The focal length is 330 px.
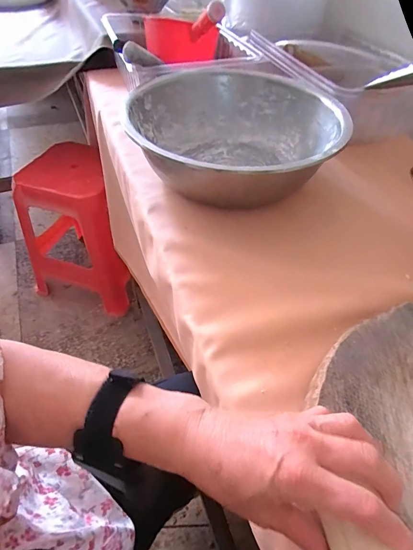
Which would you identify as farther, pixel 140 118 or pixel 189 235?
pixel 140 118

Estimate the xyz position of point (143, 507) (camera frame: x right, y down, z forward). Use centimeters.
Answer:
(-8.0, 29.7, 42.4)

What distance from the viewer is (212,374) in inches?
13.29

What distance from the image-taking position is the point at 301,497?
0.192 m

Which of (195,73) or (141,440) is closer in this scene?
(141,440)

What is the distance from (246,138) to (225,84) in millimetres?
105

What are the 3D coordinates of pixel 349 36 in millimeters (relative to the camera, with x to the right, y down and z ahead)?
(375, -628, 874)

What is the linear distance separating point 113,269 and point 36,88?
0.554 metres

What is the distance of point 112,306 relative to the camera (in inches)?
49.00

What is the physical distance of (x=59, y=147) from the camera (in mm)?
1106

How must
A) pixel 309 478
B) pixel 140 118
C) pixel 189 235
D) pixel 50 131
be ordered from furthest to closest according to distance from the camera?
pixel 50 131
pixel 140 118
pixel 189 235
pixel 309 478

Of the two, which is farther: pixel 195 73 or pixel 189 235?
pixel 195 73

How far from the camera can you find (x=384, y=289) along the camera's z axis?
0.411 m

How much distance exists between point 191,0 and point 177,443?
4.407 feet

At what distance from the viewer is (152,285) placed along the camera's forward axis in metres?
0.781

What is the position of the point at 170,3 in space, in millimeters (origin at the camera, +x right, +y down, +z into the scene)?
(-113, -849, 1039)

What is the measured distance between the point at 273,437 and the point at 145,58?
0.615 metres

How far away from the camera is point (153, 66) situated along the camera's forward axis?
1.926 feet

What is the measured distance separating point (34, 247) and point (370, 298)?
1.040 meters

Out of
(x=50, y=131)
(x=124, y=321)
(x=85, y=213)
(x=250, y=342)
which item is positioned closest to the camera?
(x=250, y=342)

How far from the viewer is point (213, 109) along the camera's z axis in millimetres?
653

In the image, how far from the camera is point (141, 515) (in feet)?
1.385

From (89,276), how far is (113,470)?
0.944m
